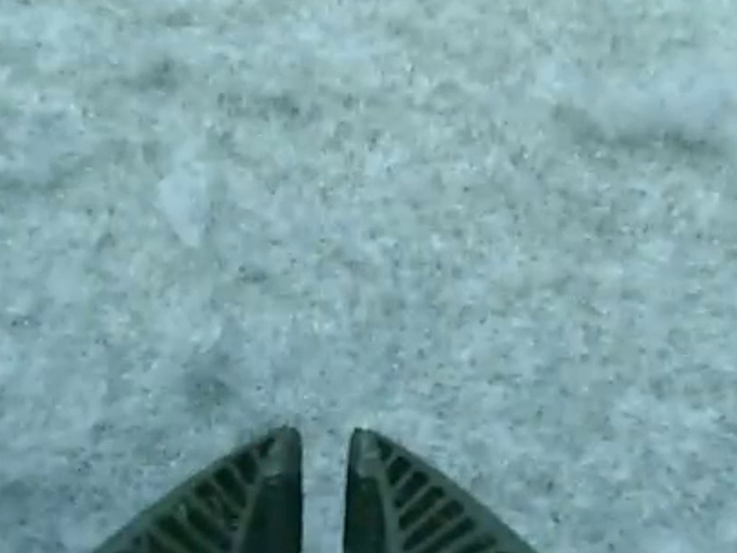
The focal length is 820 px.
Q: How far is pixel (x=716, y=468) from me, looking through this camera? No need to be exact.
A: 0.15 m
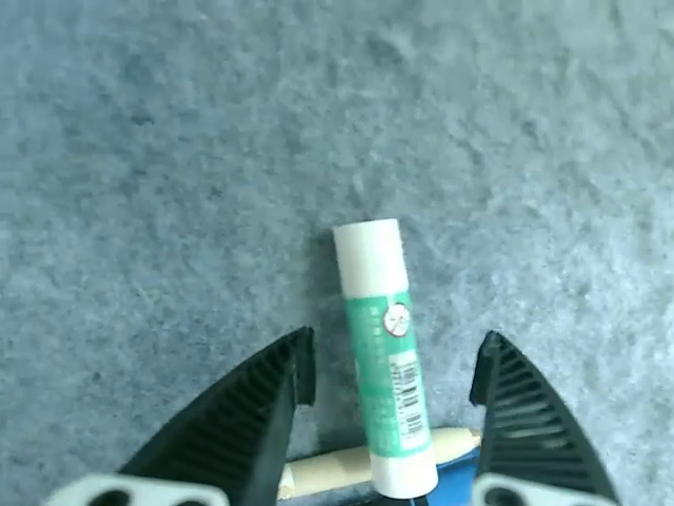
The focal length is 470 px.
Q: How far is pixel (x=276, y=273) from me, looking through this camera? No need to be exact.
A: 0.15 m
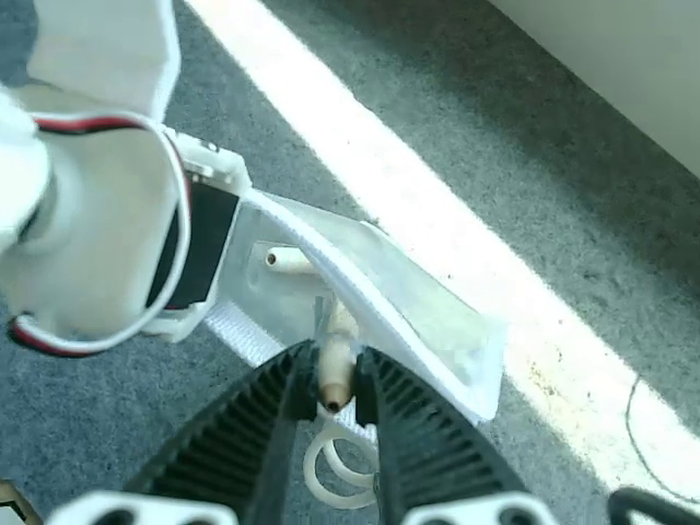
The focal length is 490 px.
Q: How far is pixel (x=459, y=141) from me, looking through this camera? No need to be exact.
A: 0.40 m
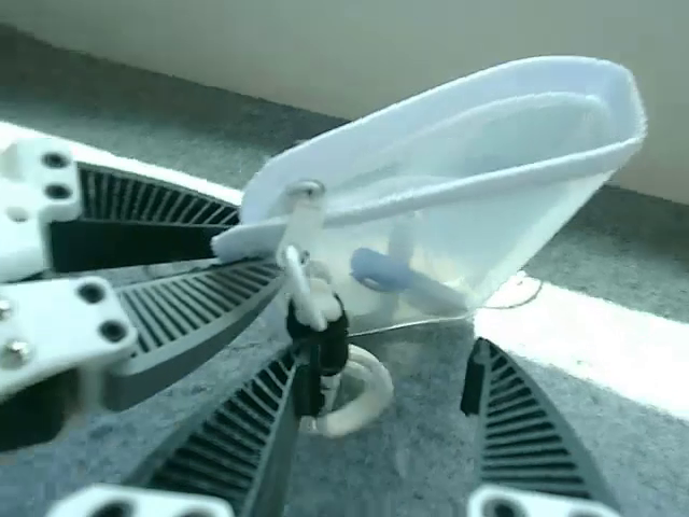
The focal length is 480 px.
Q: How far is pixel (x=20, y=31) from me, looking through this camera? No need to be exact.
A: 0.61 m
